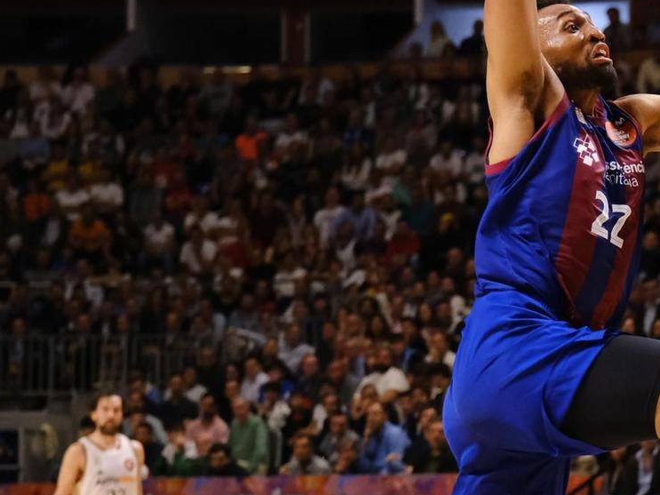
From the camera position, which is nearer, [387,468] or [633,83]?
[387,468]

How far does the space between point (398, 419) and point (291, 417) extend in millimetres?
1496

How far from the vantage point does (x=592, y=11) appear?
98.0 feet

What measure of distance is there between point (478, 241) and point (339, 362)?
15.4 m

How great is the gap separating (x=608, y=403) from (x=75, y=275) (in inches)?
834

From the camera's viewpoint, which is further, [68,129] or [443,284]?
[68,129]

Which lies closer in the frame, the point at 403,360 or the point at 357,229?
the point at 403,360

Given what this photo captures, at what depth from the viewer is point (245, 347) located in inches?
923

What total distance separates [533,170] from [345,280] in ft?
61.9

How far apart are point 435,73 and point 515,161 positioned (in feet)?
75.1

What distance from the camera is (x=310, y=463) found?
1808 cm

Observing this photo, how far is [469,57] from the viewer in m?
27.9

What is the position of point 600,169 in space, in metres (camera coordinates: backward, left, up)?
(-5.32, -0.66, 0.19)

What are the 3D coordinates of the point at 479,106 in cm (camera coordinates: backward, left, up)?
(-2645, -180, 171)

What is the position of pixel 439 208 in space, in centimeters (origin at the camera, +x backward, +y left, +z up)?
(-2440, -121, 43)

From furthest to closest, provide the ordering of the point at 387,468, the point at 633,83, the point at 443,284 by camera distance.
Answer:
the point at 633,83
the point at 443,284
the point at 387,468

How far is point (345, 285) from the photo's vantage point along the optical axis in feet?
78.6

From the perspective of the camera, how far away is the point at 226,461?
18879 mm

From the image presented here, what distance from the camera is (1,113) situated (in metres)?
29.4

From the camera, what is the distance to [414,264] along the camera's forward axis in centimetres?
2387

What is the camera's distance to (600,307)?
5315 millimetres

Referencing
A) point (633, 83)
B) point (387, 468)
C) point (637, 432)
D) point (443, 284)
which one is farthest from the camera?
point (633, 83)

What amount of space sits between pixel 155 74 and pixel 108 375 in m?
6.67
